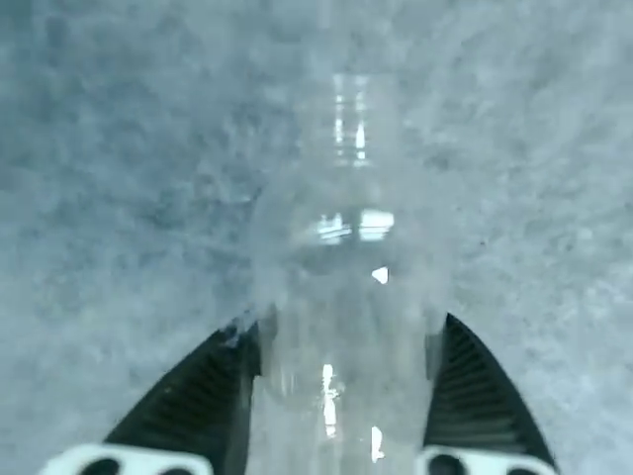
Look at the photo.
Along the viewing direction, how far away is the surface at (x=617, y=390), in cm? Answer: I'd estimate 14.7 centimetres.
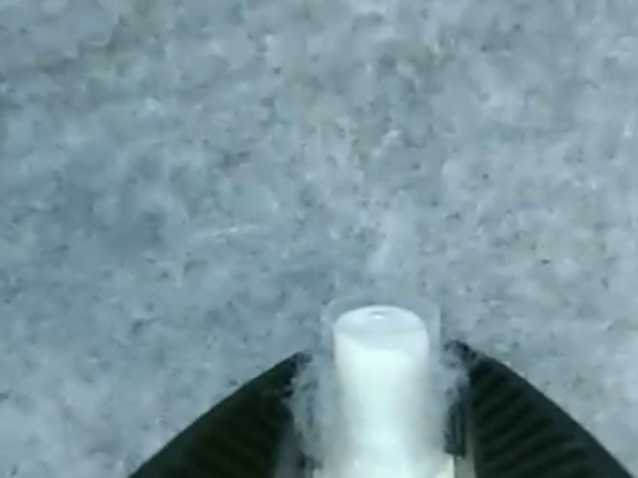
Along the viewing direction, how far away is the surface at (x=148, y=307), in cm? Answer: I'd estimate 12.4 centimetres.
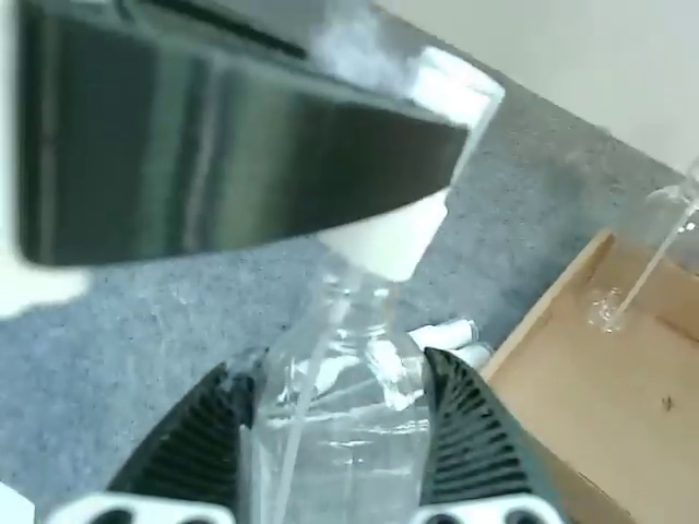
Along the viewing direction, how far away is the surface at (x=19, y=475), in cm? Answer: I'd estimate 22.6 centimetres.
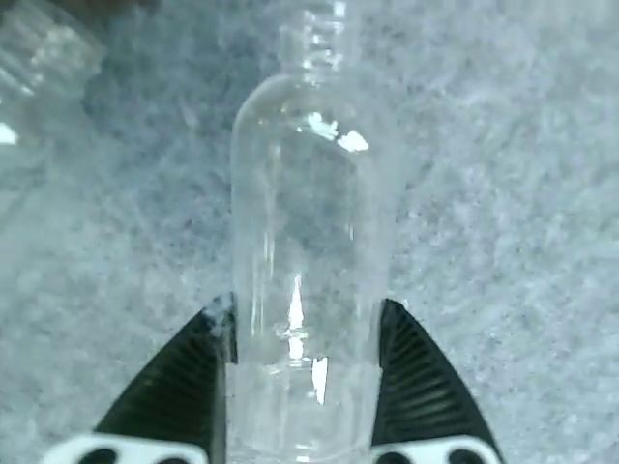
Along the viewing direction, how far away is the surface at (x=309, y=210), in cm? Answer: I'd estimate 12.1 centimetres.
